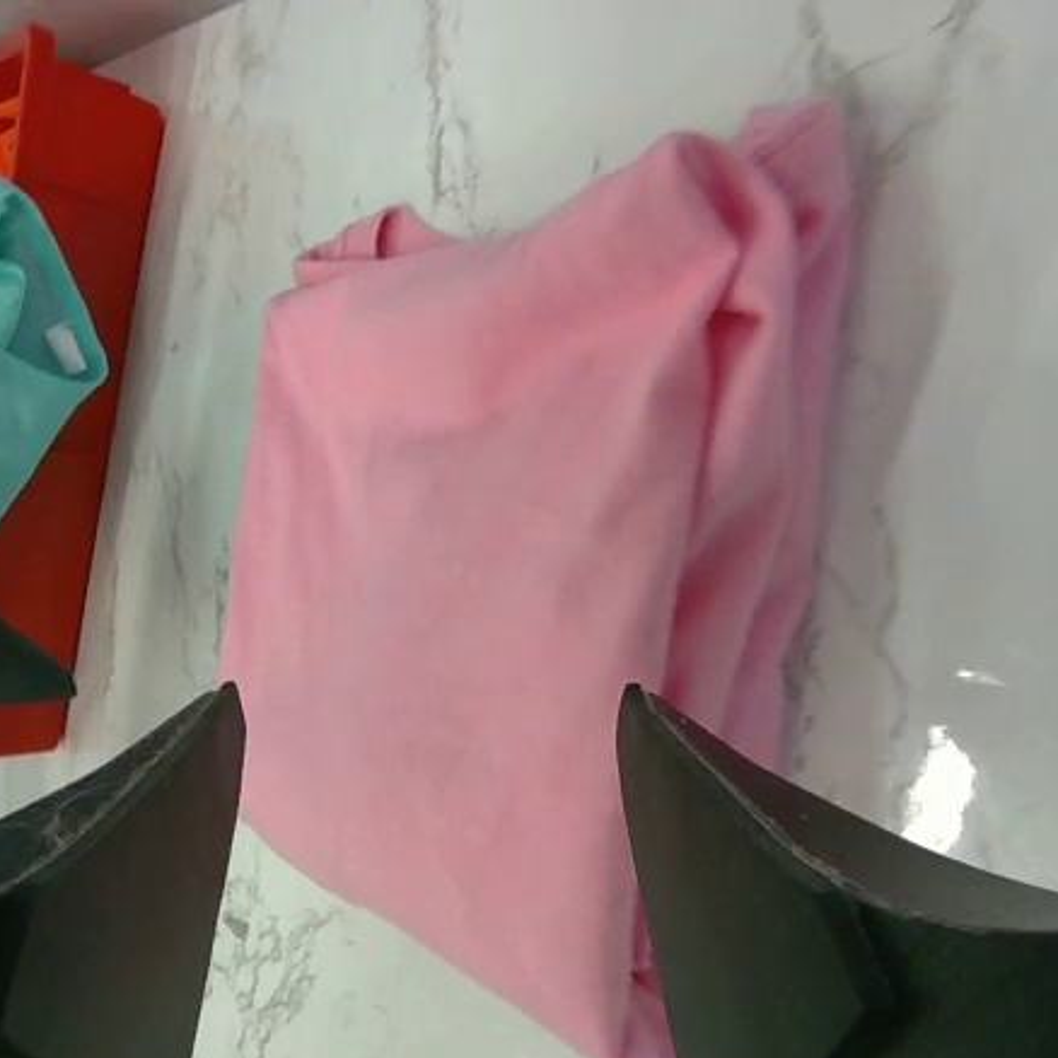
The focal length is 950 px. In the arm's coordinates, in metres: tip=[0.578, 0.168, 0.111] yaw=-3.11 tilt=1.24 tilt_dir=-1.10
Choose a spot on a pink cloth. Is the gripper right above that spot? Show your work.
Pink cloth: at (532, 472)
Going straight down, the gripper lands at: (740, 716)
Error right in the image ≈ -0.032 m
Error up in the image ≈ 0.056 m
Image right, in the arm's axes = (cos(yaw), sin(yaw)) = (cos(-3.11), sin(-3.11)) = (-1.000, -0.032)
Image up, in the arm's axes = (-sin(yaw), cos(yaw)) = (0.032, -1.000)
Move = error right * image right + error up * image up = -0.032 * (-1.000, -0.032) + 0.056 * (0.032, -1.000) = (0.034, -0.055) m
Target = tip + move = (0.578, 0.168) + (0.034, -0.055) = (0.612, 0.113) m
Distance to move = sqrt(0.034^2 + (-0.055)^2) = 0.065 m
Lined up (within 0.02 m)? 0.065 >= 0.02, so no
